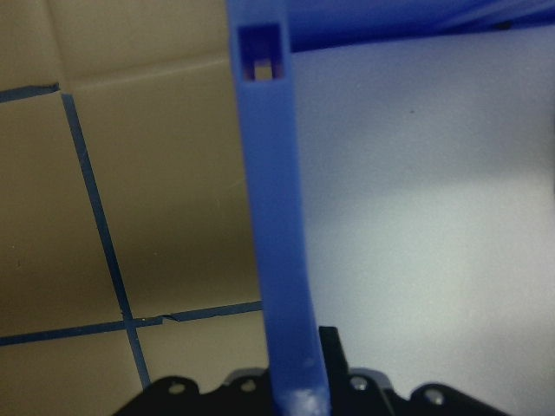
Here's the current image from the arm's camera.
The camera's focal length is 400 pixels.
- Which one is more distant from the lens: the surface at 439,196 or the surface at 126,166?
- the surface at 126,166
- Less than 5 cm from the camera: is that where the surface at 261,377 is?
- no
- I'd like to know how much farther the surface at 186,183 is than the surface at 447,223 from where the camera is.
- 15.6 cm
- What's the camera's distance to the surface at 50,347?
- 42.1 cm
